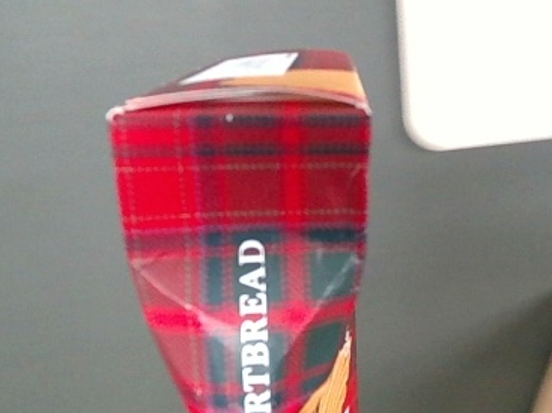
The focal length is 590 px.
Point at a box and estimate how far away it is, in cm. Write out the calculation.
Position in the image: (241, 274)
Edge pixels: (148, 322), (358, 291)
Size in pixels = √((358 − 148)² + (322 − 291)²) = 212 px
Real size ≈ 3.3 cm
Distance from the camera = focal length × real size / size in pixels = 590 × 3.3 / 212 = 9.2 cm
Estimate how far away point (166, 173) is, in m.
0.086
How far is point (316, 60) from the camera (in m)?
0.106
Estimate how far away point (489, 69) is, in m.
0.520
